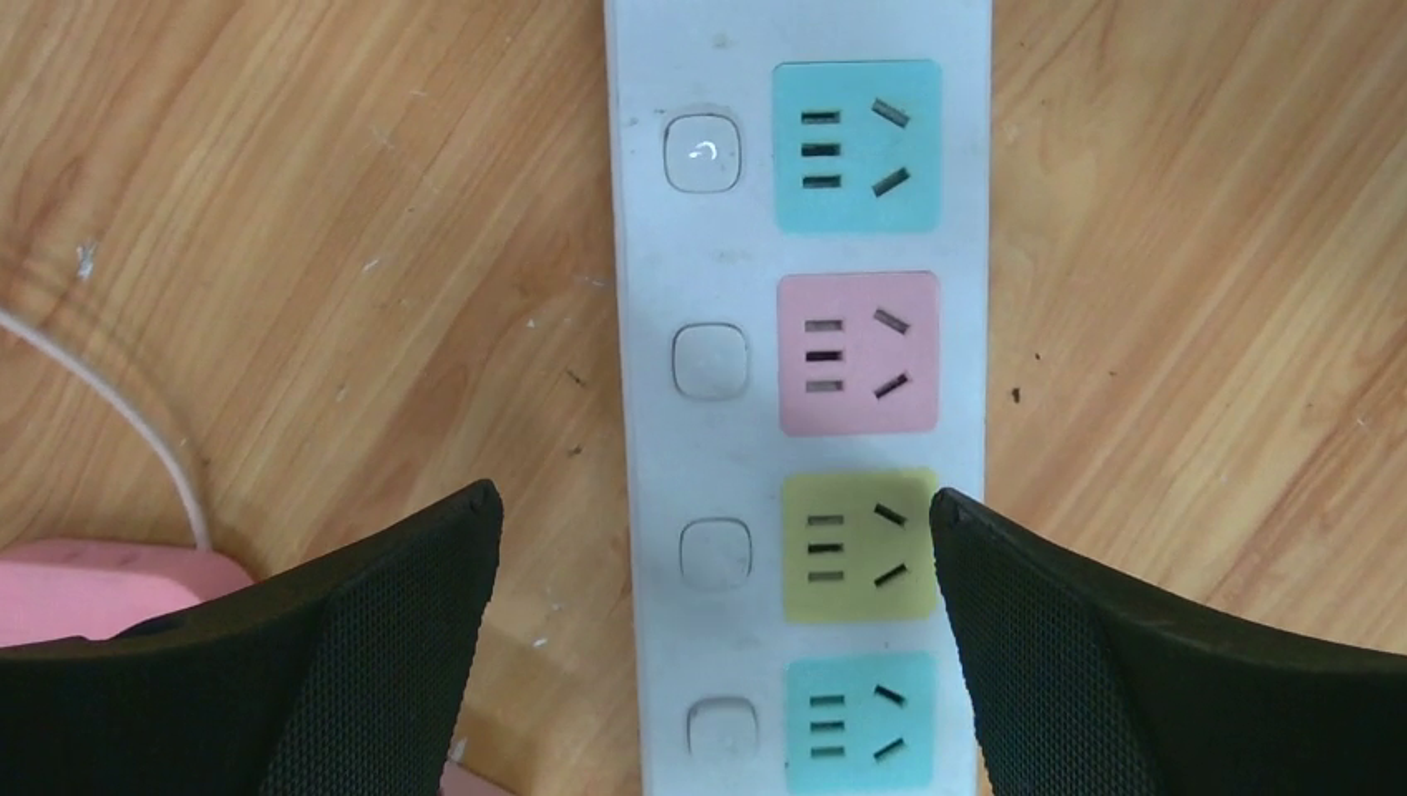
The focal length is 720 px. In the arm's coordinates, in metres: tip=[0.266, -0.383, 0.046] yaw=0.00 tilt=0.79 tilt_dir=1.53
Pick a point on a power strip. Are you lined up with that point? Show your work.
Power strip: at (803, 106)
Where the gripper would land if lowered straight down: (712, 490)
Offset right in the picture ≈ 0.017 m
Offset up in the picture ≈ 0.078 m
Picture right, in the arm's axes = (cos(yaw), sin(yaw)) = (cos(0.00), sin(0.00)) = (1.000, 0.000)
Picture up, in the arm's axes = (-sin(yaw), cos(yaw)) = (0.000, 1.000)
Move = offset right * picture right + offset up * picture up = 0.017 * (1.000, 0.000) + 0.078 * (0.000, 1.000) = (0.017, 0.078) m
Goal = tip + move = (0.266, -0.383) + (0.017, 0.078) = (0.283, -0.305) m
Distance to move = sqrt(0.017^2 + 0.078^2) = 0.080 m
Lined up (within 0.02 m)? 0.080 >= 0.02, so no
